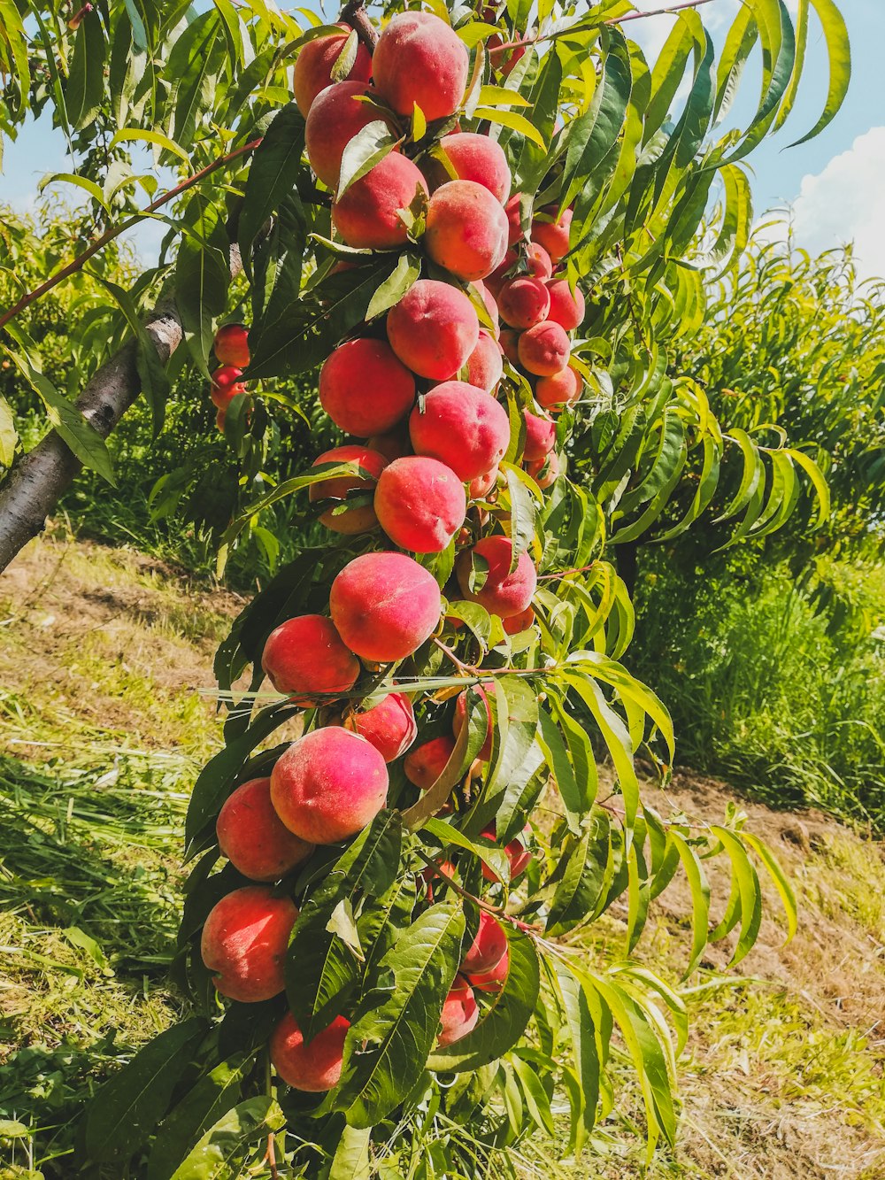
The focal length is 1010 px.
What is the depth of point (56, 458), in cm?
73.6
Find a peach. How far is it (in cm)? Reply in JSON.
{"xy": [328, 785], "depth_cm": 55.7}
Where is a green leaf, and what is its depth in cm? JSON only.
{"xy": [399, 1017], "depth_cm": 57.5}
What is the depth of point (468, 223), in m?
0.60
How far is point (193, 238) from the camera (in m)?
0.71
